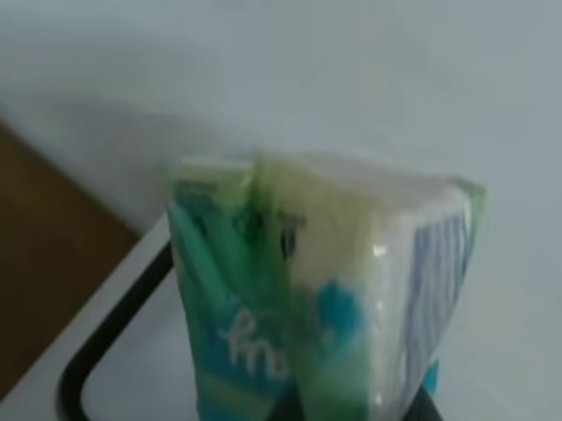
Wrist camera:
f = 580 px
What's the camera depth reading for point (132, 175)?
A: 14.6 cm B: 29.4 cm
B
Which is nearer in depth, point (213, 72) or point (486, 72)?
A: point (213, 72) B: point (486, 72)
B
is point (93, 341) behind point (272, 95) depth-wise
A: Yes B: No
B
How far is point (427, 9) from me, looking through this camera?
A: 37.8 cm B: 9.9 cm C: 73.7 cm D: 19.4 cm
D
